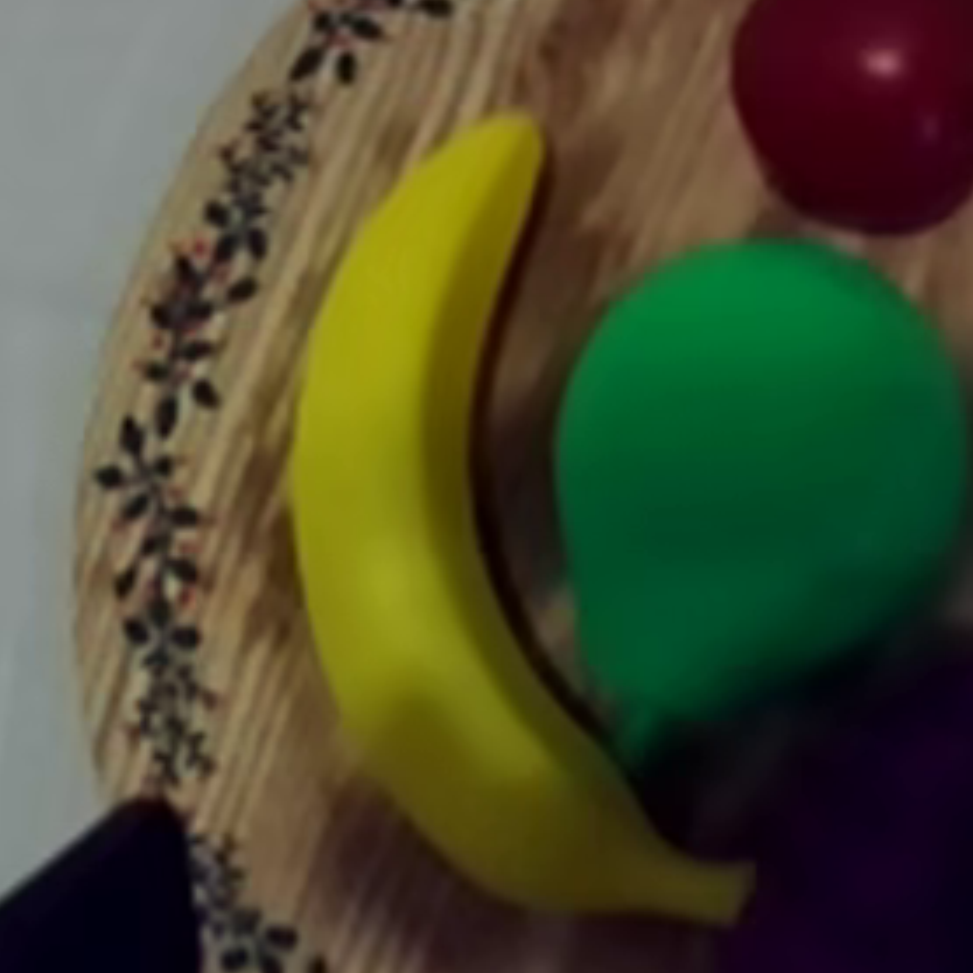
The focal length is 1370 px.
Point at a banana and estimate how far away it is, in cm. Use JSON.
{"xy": [477, 750], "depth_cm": 22.7}
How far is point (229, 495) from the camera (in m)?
0.272
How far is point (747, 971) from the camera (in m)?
0.195
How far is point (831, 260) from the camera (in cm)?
20.2
